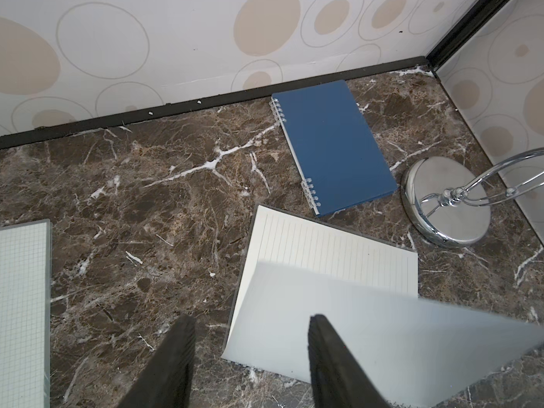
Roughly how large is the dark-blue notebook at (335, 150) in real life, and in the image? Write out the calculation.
Real size ≈ 21.0 cm
Edge pixels: (311, 87), (356, 204)
Apparent size = √((356 − 311)² + (204 − 87)²) = 125 px
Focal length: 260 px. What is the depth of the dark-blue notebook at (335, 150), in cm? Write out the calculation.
Depth = focal length × real size ÷ apparent size = 260 × 21.0 ÷ 125 = 43.7 cm
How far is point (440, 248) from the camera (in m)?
0.409
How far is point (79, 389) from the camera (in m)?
0.284
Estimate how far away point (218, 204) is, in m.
0.379
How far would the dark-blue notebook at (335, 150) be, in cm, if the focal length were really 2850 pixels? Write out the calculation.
Depth = focal length × real size ÷ apparent size = 2850 × 21.0 ÷ 125 = 478.8 cm
